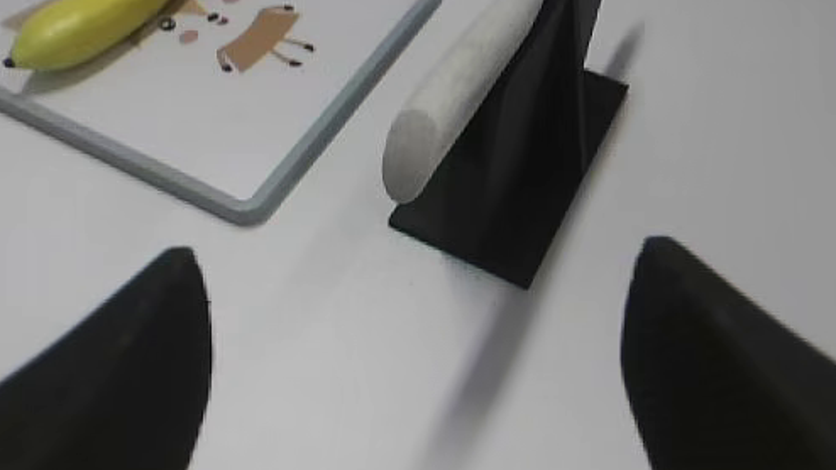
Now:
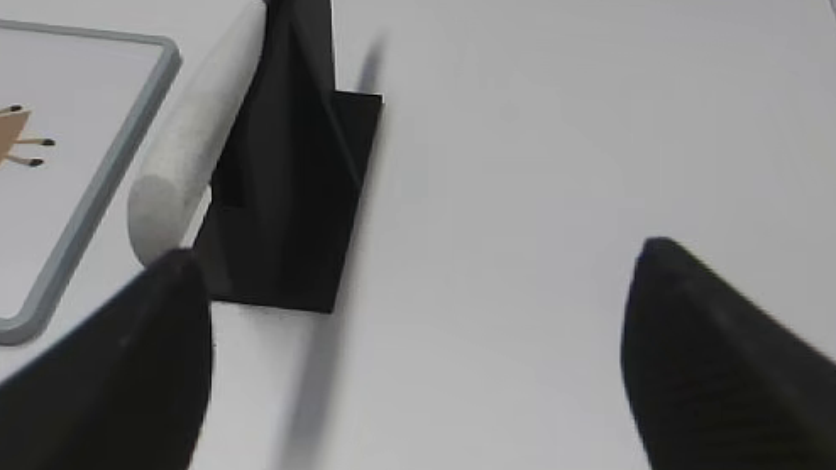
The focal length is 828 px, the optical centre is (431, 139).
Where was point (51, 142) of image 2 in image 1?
[312, 48]
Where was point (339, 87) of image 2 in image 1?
[588, 67]
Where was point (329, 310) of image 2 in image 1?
[525, 285]
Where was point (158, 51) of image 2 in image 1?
out of view
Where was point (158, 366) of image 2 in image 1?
on the gripper
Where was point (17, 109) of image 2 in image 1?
[290, 9]
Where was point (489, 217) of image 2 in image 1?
[715, 242]
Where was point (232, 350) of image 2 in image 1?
[426, 293]
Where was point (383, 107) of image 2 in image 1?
[627, 96]
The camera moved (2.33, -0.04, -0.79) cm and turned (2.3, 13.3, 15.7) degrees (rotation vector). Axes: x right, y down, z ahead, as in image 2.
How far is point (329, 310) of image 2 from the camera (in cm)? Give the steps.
In image 1: (525, 285)
Lens distortion: small
With the camera's turn undone = (525, 285) rotated by (-2.3, -13.3, -15.7) degrees = (375, 314)
Parallax in x = 375 - 329 = 46 px
Pixels from centre = 375 - 431 = -56 px
Depth = (focal length * move right - pixels from centre * move ahead) / parallax = (828 * 2.33 - (-56) * (-0.79)) / 46 = (1929.24 - 44.24) / 46 = 1885 / 46 = 41.0 cm
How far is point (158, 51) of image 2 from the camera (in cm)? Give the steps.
In image 1: out of view, so can't triangulate
Depth ≈ 53.1 cm
